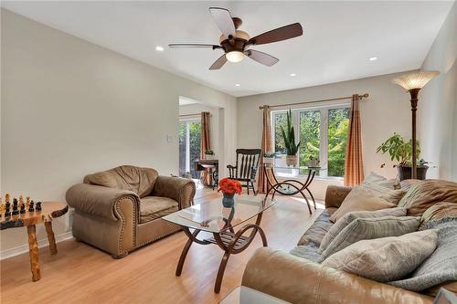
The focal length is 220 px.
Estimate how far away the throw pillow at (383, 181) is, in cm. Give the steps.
Opposite edges: (364, 177), (400, 184)
Actual span: about 36.7 cm
Apparent span = sqrt((400 - 364)^2 + (184 - 177)^2) = 37 px
Distance = focal length * actual span / apparent span = 220 * 36.7 / 37 = 218.2 cm
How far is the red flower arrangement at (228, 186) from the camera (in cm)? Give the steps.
Opposite edges: (218, 187), (242, 187)
Actual span: about 23.7 cm
Apparent span = 242 - 218 = 24 px
Distance = focal length * actual span / apparent span = 220 * 23.7 / 24 = 217.2 cm
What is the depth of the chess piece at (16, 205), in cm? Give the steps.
Opposite edges: (15, 198), (15, 214)
Actual span: about 14.6 cm
Apparent span = 214 - 198 = 16 px
Distance = focal length * actual span / apparent span = 220 * 14.6 / 16 = 200.8 cm
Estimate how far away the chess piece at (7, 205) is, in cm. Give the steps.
Opposite edges: (8, 198), (7, 217)
Actual span: about 16.3 cm
Apparent span = sqrt((8 - 7)^2 + (217 - 198)^2) = 19 px
Distance = focal length * actual span / apparent span = 220 * 16.3 / 19 = 188.7 cm
